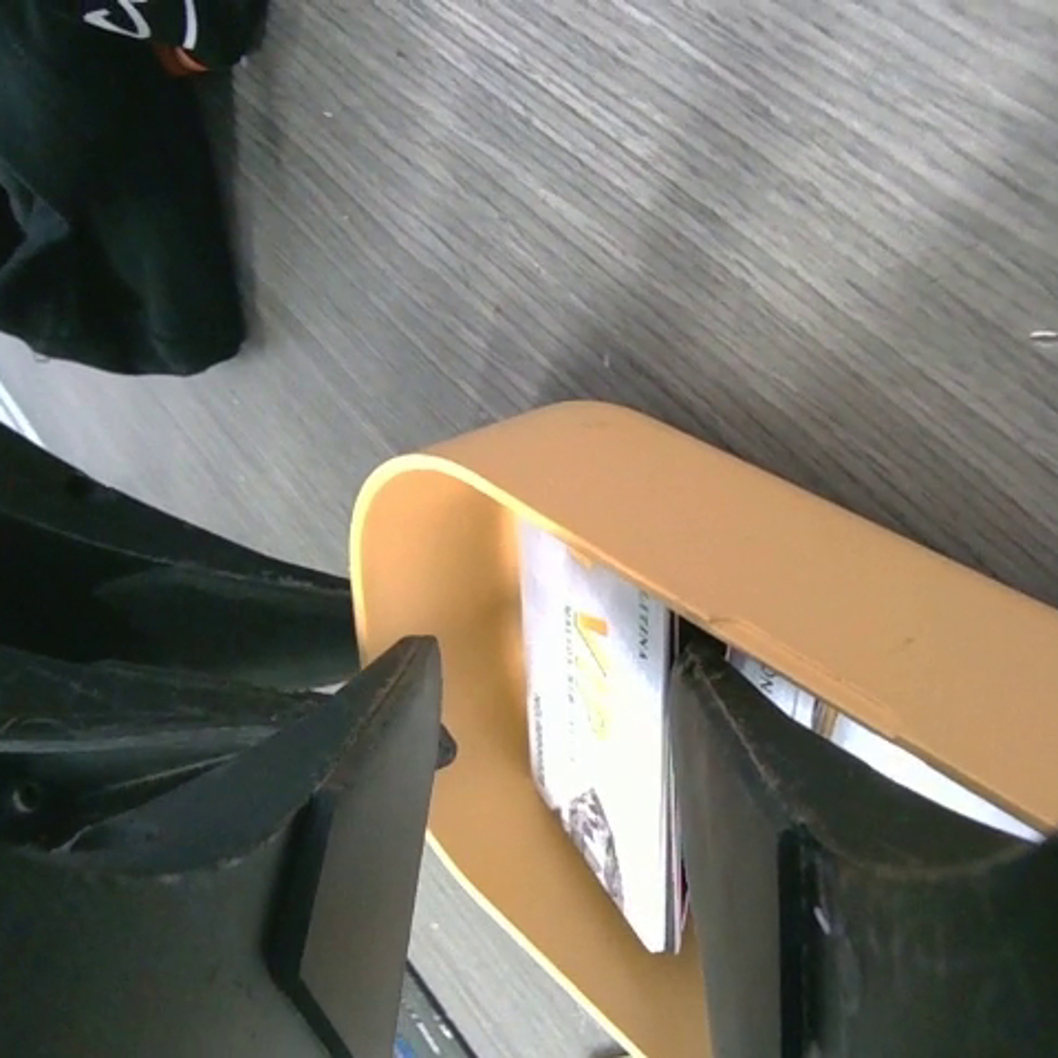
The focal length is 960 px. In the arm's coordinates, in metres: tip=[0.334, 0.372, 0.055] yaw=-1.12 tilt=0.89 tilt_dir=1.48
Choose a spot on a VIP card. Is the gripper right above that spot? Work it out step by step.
VIP card: pixel (594, 730)
Where the gripper would land: (601, 628)
Gap right in the picture ~ -0.004 m
Gap up in the picture ~ -0.024 m
Picture right, in the arm's axes = (cos(yaw), sin(yaw)) = (cos(-1.12), sin(-1.12)) = (0.436, -0.900)
Picture up, in the arm's axes = (-sin(yaw), cos(yaw)) = (0.900, 0.436)
Move = gap right * picture right + gap up * picture up = -0.004 * (0.436, -0.900) + (-0.024) * (0.900, 0.436) = (-0.023, -0.007) m
Goal = tip + move = (0.334, 0.372) + (-0.023, -0.007) = (0.311, 0.365) m
Length of the move = sqrt((-0.023)**2 + (-0.007)**2) = 0.024 m
Lined up (within 0.02 m)? 0.024 >= 0.02, so no
